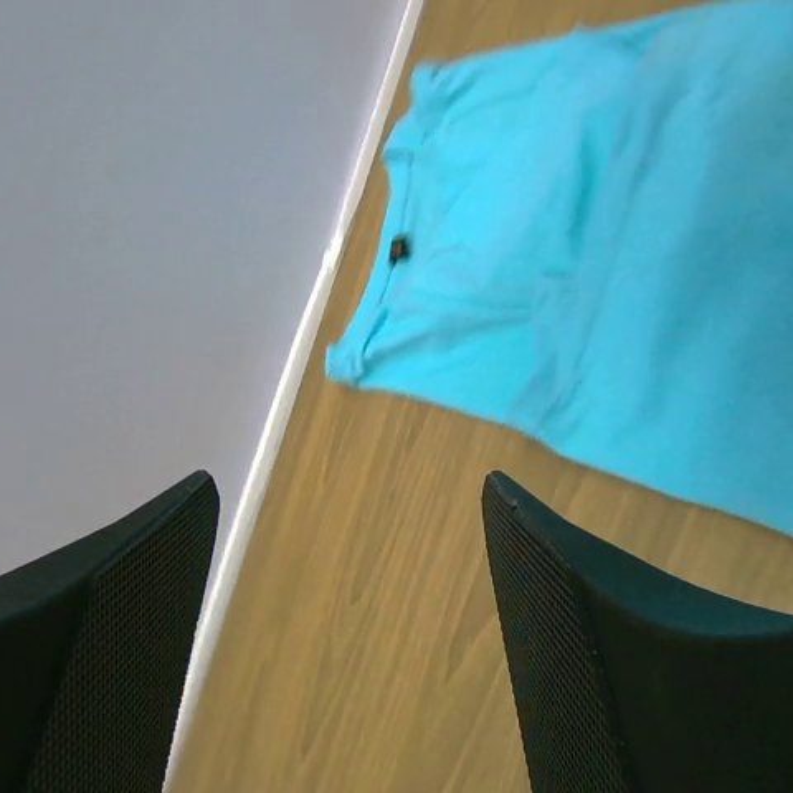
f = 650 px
How far from the tips of my gripper is the cloth seen at (643, 210)? (Unit: millimetres) Answer in JSON.
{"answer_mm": 239}

